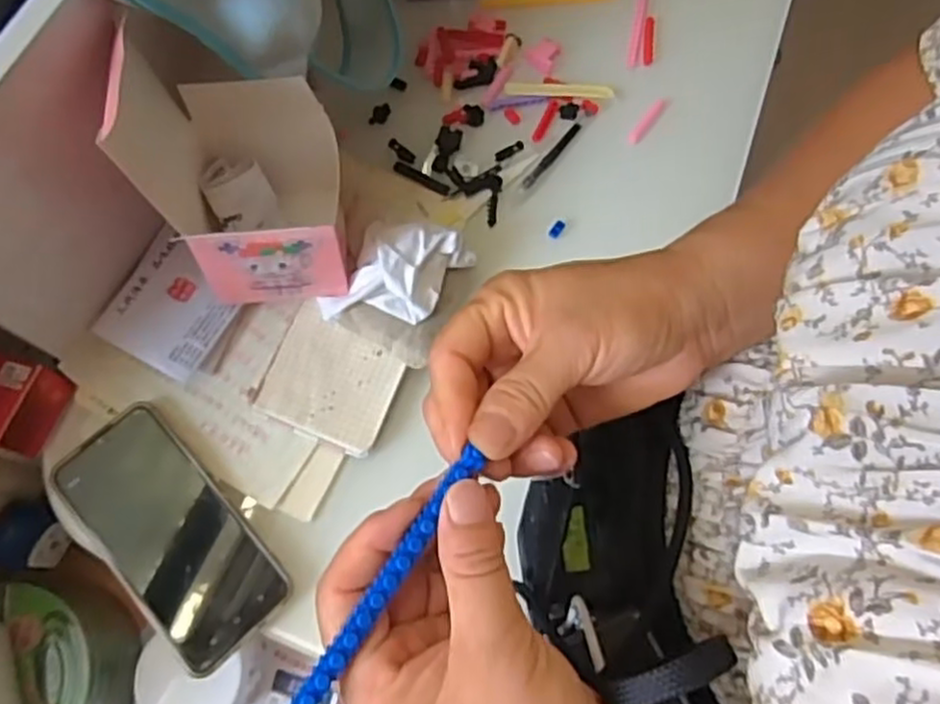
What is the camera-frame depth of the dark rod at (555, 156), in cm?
59.1
